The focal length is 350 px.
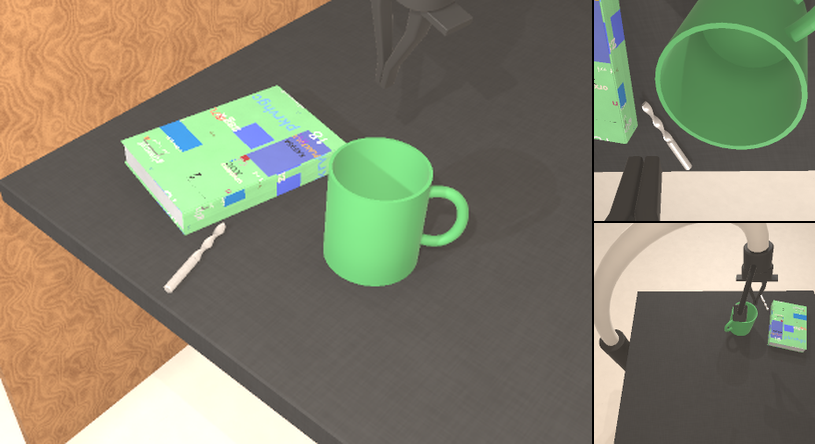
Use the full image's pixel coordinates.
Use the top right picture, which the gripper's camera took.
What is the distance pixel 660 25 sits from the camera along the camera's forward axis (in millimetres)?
294

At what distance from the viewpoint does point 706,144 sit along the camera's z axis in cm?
37.1

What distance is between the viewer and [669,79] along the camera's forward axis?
0.220 meters

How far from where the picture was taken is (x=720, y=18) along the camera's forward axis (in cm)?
17.7

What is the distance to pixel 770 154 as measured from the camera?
0.358 m

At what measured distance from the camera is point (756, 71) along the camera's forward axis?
0.288 meters

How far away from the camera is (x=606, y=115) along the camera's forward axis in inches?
13.30

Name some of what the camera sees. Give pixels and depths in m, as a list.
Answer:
- mug (741,66): 0.294 m

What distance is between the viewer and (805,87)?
18.3 cm
